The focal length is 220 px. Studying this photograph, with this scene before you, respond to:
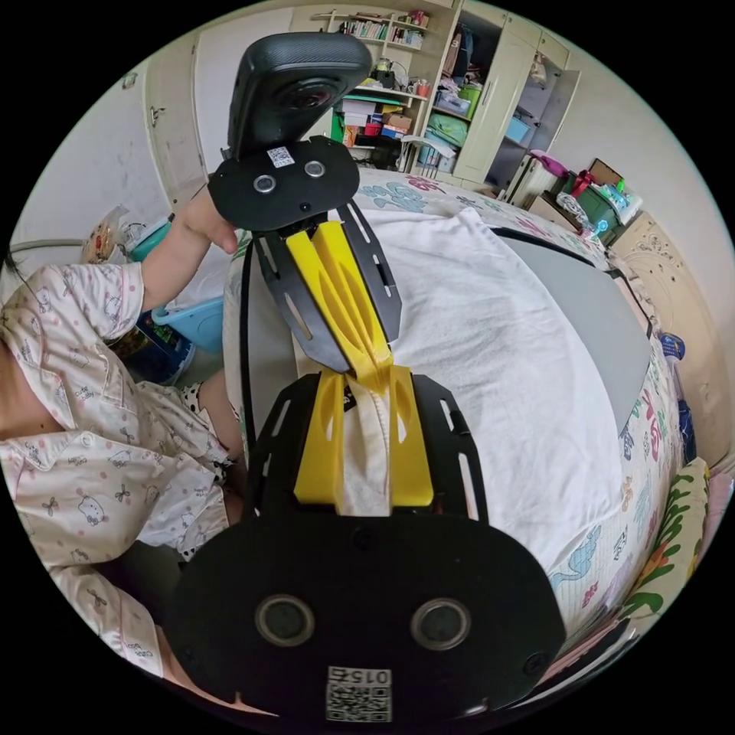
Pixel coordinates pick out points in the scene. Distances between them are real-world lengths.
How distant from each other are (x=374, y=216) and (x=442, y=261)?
11.07 inches

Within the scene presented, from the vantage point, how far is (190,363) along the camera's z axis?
1.235 m

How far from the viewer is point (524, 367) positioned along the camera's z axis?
33.0 centimetres

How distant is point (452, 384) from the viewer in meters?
0.310

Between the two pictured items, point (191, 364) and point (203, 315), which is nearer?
point (203, 315)

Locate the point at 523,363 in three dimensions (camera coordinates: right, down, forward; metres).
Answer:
(0.292, -0.017, 0.334)

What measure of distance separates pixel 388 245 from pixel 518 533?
62.8cm

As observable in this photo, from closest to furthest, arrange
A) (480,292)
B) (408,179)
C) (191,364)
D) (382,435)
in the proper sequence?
(382,435) < (480,292) < (408,179) < (191,364)

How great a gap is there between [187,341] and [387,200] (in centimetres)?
148.5

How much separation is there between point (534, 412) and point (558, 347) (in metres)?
0.202

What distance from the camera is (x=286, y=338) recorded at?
0.362 meters

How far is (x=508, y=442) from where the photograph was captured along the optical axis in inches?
10.95

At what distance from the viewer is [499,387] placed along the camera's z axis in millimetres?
310

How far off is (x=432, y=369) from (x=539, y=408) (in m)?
0.215

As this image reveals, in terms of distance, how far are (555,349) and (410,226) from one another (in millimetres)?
490

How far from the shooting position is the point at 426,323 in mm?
354

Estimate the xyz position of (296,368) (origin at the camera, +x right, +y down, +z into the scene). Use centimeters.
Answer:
(-11.0, -0.7, 33.7)

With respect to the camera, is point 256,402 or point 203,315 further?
point 203,315

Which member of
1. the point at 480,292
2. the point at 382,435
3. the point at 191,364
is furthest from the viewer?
the point at 191,364

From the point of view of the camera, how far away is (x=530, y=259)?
0.619m

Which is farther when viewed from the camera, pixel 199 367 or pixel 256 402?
pixel 199 367

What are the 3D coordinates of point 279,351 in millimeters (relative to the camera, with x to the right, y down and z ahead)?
(-145, -36, 350)

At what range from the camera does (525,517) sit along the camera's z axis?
0.234 metres
